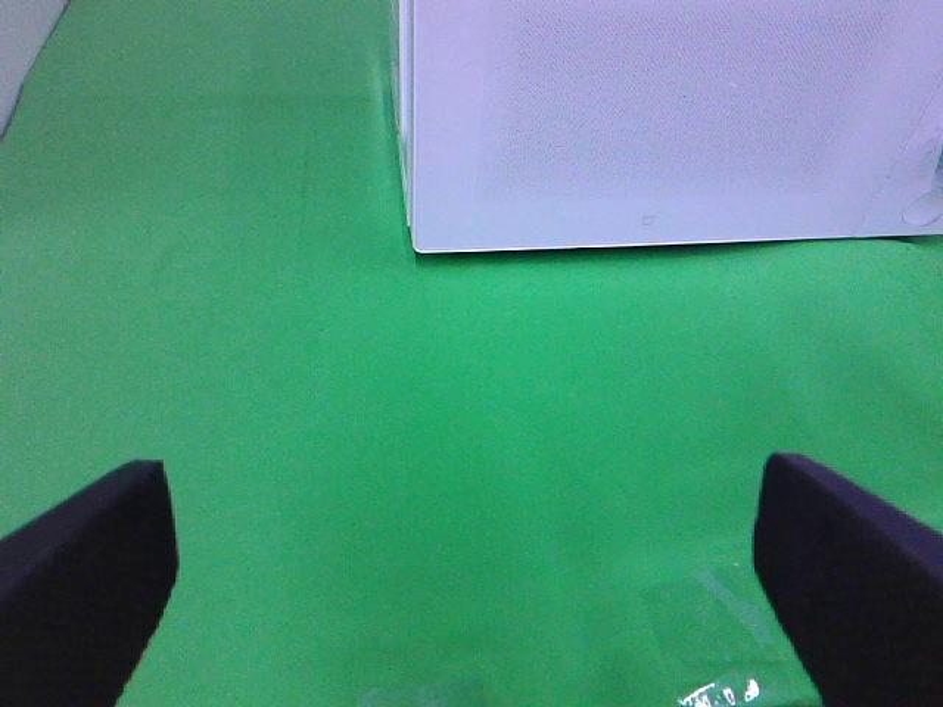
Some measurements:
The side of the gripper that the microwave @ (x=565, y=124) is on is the right.
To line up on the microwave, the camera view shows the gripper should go up.
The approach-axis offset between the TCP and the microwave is 36.1 cm.
